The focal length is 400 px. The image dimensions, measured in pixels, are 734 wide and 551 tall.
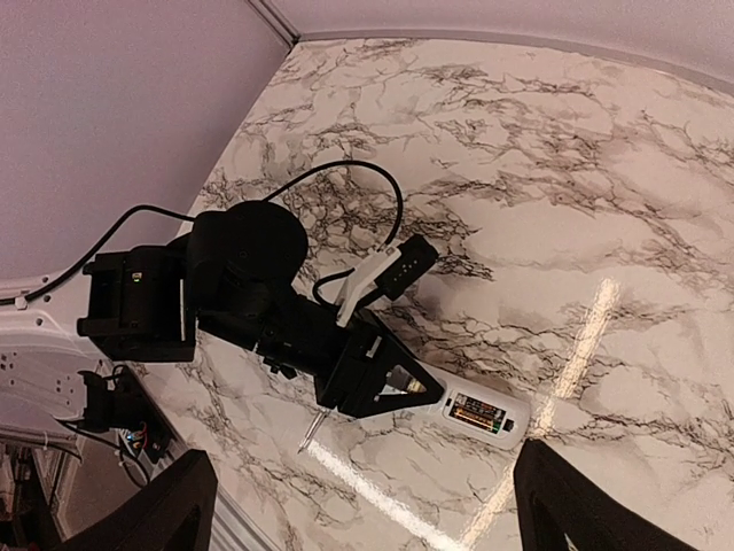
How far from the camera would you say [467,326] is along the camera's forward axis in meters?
0.369

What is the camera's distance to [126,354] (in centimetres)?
24.6

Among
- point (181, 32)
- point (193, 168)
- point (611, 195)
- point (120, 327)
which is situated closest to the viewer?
point (120, 327)

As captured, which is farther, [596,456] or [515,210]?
[515,210]

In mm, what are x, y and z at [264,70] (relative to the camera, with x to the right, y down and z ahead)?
(-201, -433, 759)

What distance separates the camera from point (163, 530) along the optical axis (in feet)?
0.207

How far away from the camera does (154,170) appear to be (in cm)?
66.1

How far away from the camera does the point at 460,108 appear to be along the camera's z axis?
0.456 metres

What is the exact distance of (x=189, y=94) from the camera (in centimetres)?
66.0

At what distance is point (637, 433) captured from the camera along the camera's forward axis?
25.9 cm

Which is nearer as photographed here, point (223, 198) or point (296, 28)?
point (223, 198)

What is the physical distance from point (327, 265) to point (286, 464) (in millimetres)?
241

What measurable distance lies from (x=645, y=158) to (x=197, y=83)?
73.9cm

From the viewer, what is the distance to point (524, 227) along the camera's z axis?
37.1cm

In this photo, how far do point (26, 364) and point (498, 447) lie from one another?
0.521 m

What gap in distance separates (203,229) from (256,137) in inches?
18.93

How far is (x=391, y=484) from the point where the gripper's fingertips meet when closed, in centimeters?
30.2

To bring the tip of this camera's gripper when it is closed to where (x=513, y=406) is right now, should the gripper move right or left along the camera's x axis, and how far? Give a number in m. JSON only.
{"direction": "right", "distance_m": 0.131}

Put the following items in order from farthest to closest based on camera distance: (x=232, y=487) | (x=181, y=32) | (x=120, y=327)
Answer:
(x=181, y=32) → (x=232, y=487) → (x=120, y=327)

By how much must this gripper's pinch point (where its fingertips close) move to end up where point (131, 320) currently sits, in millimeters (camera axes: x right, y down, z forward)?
(-154, -19, 141)

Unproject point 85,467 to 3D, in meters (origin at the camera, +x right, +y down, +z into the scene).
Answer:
(-0.573, 0.410, 0.624)

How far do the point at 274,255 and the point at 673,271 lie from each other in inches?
13.48

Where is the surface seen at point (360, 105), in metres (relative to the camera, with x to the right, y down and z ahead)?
(0.004, -0.246, 0.547)

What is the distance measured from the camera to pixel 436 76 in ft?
1.623

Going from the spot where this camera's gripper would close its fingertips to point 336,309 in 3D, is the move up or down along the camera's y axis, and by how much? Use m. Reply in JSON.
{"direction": "up", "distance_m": 0.023}

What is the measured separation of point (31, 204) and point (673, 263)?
87.5 centimetres

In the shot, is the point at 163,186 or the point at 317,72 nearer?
the point at 317,72
